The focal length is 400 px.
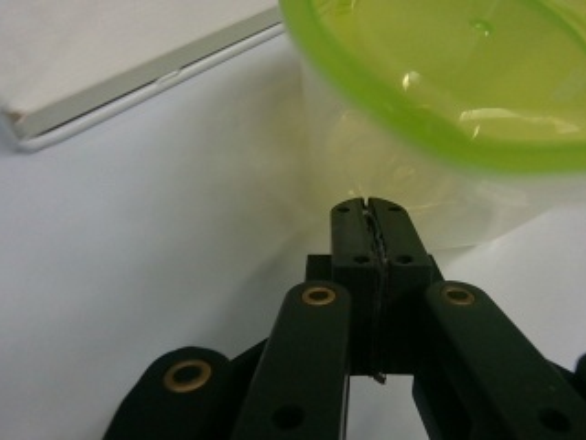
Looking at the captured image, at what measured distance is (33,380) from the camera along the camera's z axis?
0.11 m

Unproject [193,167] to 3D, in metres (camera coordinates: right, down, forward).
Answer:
(-0.034, -0.018, 0.142)

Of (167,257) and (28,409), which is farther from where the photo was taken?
(167,257)

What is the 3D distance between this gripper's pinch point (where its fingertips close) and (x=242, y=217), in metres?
0.04

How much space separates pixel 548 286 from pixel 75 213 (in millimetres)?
158

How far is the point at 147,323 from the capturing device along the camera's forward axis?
115mm

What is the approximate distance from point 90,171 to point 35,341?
0.06 metres

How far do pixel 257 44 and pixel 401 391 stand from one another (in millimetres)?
151

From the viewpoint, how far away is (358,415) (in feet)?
0.35

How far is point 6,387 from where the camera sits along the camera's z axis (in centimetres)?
10.5

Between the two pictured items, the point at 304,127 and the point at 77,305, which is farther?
the point at 304,127

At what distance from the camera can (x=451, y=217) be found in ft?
0.38

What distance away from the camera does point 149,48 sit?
15.0 centimetres

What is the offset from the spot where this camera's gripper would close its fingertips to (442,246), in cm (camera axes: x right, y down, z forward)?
(2.8, 0.1, 1.1)

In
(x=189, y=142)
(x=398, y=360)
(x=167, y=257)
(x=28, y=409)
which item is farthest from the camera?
(x=189, y=142)

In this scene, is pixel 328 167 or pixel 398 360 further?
pixel 328 167

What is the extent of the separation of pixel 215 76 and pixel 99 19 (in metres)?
0.04

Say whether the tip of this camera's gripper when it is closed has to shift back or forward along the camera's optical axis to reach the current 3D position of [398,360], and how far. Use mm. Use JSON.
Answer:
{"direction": "back", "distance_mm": 43}

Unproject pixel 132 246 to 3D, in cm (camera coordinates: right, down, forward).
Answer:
(-4.9, 0.8, 12.6)

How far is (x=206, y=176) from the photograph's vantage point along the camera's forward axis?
0.463ft

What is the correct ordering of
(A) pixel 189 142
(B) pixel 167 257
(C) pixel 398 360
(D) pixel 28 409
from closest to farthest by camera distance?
(C) pixel 398 360 → (D) pixel 28 409 → (B) pixel 167 257 → (A) pixel 189 142

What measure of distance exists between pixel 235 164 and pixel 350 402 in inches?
3.43

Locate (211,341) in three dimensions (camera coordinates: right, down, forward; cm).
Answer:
(-2.3, 3.4, 11.3)

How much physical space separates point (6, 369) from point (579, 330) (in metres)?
0.17

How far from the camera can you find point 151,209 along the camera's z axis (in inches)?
5.23

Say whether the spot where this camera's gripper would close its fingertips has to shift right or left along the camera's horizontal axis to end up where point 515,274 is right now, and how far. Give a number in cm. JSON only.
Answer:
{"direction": "right", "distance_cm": 5.7}

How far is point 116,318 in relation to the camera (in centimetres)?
11.5
